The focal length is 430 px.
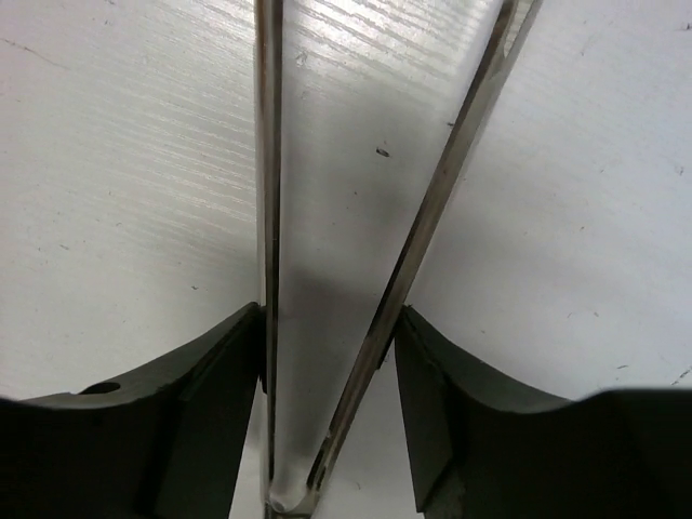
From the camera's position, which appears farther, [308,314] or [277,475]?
[277,475]

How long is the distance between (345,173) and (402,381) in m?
0.06

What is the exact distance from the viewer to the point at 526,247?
5.49 inches

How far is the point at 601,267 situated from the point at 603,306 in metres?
0.01

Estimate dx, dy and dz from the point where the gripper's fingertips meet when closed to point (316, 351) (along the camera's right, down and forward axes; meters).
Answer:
(-0.005, 0.015, 0.006)

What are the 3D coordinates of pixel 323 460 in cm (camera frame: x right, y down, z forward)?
(-0.9, 8.1, 17.6)

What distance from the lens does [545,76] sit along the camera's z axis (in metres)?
0.12

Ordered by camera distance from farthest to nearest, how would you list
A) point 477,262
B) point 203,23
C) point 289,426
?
point 289,426
point 477,262
point 203,23

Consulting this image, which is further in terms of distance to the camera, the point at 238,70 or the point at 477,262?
the point at 477,262

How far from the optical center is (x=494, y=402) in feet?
0.22

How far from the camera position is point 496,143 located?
127mm

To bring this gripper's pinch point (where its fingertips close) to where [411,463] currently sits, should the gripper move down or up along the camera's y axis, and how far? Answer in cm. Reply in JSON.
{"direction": "down", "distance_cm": 3.2}

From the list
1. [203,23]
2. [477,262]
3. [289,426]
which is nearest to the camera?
[203,23]

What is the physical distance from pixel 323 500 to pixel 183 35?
18.4cm

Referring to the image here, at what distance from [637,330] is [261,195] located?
0.462ft

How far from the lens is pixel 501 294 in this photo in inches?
5.74

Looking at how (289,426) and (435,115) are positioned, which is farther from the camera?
(289,426)

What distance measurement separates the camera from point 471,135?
12.6 centimetres

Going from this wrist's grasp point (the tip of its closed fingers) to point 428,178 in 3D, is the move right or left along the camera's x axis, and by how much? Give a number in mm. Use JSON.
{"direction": "right", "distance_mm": 32}

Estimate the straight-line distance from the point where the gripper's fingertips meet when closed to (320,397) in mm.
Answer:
37

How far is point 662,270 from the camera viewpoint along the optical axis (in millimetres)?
143

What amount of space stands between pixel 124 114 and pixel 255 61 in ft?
0.14

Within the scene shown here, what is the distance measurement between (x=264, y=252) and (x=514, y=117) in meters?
0.09

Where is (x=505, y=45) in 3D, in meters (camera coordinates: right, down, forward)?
(0.045, -0.062, 0.117)

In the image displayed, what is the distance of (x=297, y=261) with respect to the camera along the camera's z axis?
0.14 m

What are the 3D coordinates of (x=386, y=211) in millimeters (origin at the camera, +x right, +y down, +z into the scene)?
(13, -17, 135)

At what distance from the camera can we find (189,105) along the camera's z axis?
0.12 metres
